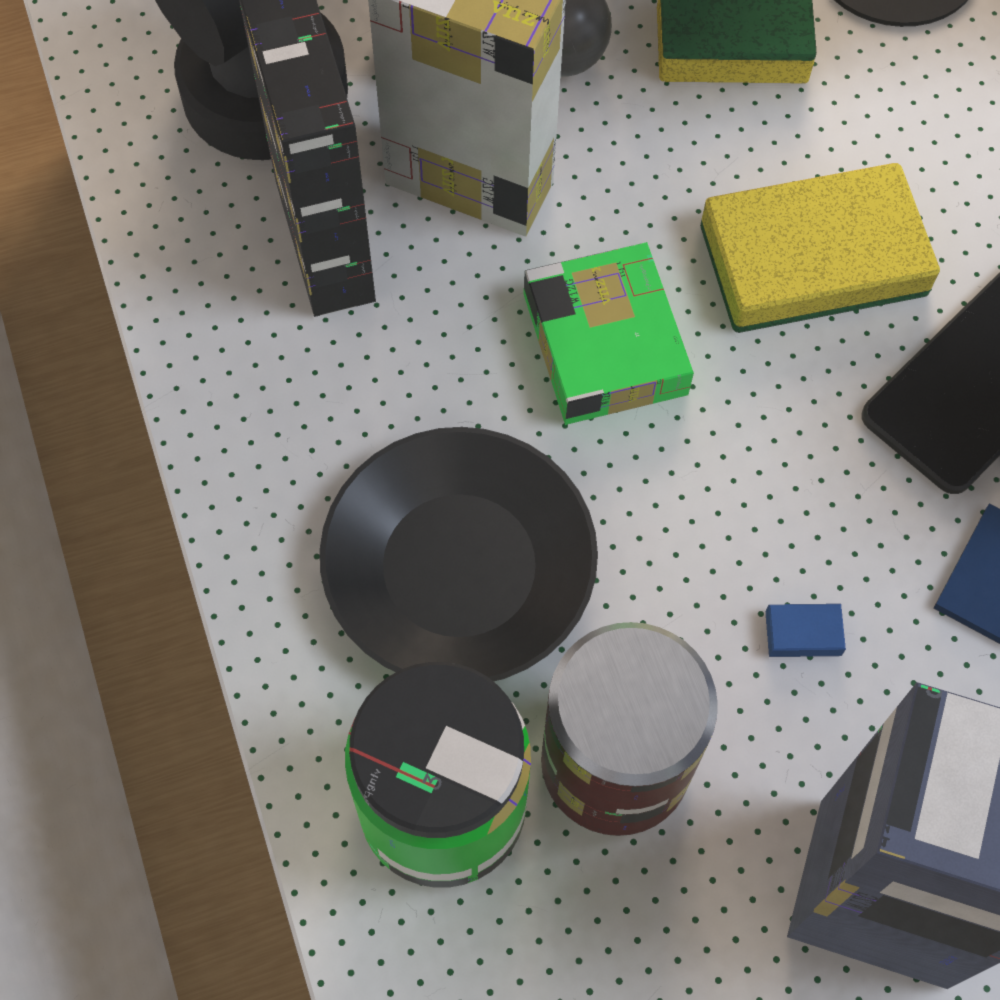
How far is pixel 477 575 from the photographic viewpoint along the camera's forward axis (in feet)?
2.840

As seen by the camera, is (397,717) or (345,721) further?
(345,721)

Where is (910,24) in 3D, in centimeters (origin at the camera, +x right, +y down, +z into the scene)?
(24.7, -28.6, 101.0)

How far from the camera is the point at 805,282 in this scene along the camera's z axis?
0.910 metres

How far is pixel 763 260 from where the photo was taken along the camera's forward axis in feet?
3.002

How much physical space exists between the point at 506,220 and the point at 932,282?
0.780 ft

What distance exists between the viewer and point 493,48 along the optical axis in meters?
0.810

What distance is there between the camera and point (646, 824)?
799mm

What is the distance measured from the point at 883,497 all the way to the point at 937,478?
0.030 metres

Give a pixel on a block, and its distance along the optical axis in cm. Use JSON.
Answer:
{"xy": [805, 630], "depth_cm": 84.7}

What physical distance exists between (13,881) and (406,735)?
0.299 metres

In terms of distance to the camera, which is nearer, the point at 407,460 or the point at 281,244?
the point at 407,460

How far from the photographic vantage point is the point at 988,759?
0.629 m

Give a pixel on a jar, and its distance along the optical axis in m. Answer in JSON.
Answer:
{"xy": [439, 773], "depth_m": 0.711}

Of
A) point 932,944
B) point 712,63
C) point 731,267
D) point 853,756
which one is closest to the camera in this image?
point 932,944

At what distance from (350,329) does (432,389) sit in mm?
59

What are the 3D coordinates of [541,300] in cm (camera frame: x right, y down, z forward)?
(2.2, -10.7, 90.3)

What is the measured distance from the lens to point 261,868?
141.8 cm

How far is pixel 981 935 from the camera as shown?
0.676 meters
